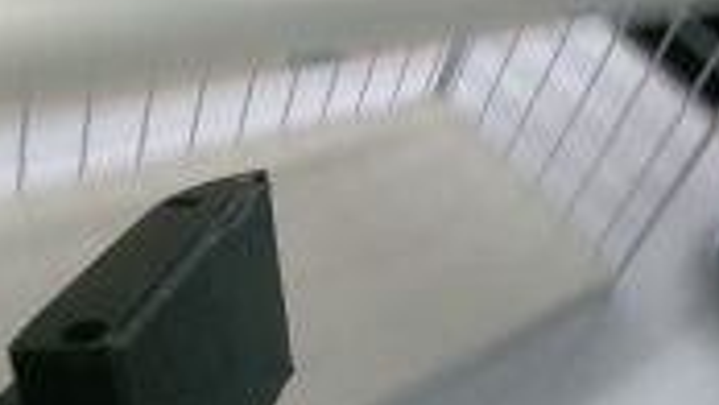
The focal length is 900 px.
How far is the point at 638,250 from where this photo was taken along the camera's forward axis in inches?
18.16

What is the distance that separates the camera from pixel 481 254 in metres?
0.438

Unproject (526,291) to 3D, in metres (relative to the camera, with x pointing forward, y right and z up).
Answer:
(0.428, 0.082, -0.043)

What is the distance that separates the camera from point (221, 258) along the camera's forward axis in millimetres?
95

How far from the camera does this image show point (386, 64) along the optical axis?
542 millimetres

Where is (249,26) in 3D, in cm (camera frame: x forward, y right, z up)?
(20.8, -2.3, 3.8)

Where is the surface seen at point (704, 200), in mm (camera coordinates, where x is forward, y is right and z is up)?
(554, 223, 2)

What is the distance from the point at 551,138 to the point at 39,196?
30.0 centimetres

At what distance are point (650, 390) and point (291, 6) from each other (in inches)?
11.48

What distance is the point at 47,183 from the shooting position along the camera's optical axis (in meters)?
0.397

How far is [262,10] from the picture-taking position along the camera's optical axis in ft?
0.678

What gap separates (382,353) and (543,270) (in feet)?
0.358

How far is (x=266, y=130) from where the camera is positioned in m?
0.461

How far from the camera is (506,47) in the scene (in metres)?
0.621

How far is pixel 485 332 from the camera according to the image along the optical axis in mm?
400

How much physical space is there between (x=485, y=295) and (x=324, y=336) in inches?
3.37
